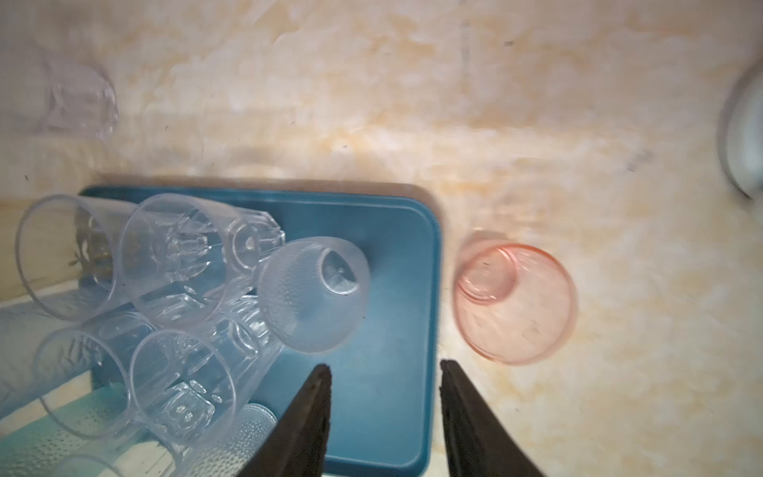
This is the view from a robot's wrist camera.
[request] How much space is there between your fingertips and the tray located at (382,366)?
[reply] Approx. 7.2 in
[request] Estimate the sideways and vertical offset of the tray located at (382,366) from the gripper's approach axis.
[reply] 0.1 in left, then 5.4 in down
